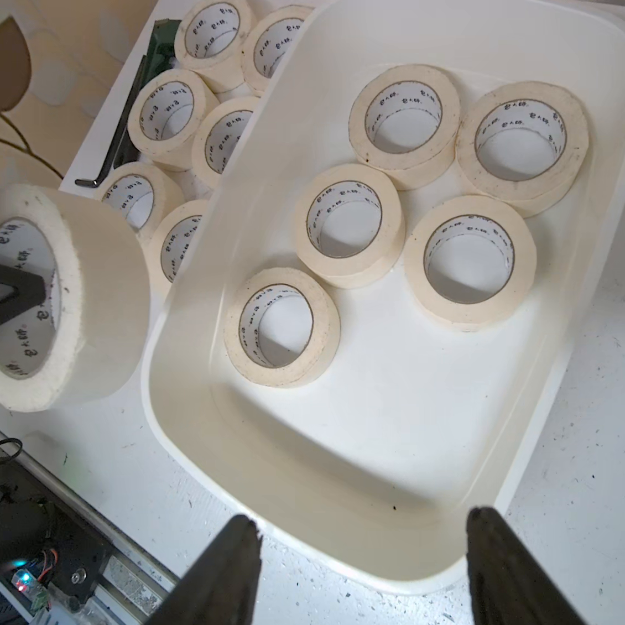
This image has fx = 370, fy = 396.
- How far is it, along the gripper's heading, from the fingertips to the masking-tape roll at pixel <62, 355> (inches)? Digits only.
= 4.3
- gripper to the masking-tape roll at pixel <62, 355>: go left or go right?
= left
